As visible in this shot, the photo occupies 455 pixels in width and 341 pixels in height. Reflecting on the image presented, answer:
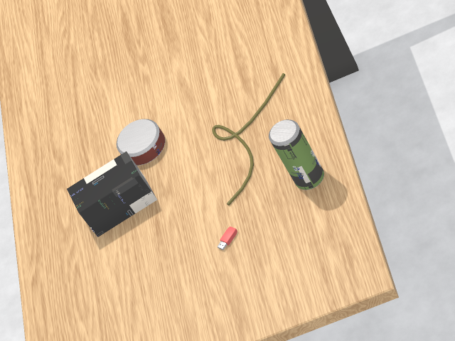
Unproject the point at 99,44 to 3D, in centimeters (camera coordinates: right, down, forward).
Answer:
(-25.1, -24.8, 288.9)

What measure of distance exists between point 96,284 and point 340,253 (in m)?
0.440

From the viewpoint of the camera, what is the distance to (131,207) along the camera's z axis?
8.435 feet

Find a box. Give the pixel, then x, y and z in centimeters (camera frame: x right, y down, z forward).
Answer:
(111,194), at (-19.9, 4.1, 253.2)

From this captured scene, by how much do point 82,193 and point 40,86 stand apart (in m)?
0.404

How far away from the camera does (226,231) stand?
97.21 inches

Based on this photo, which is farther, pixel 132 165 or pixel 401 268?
pixel 401 268

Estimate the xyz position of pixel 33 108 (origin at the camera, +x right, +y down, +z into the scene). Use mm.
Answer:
(-377, -121, 2851)

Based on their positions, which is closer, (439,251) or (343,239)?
(343,239)

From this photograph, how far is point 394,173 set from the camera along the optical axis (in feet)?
10.590

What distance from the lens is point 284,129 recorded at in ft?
7.829

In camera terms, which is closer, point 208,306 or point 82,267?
point 208,306

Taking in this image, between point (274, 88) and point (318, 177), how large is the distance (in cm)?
24.8

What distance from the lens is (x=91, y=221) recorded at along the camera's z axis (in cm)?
255.4

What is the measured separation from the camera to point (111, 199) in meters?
2.541

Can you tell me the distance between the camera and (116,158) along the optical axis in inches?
101.31

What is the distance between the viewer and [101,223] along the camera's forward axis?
2566mm

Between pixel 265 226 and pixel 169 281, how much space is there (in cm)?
18.6
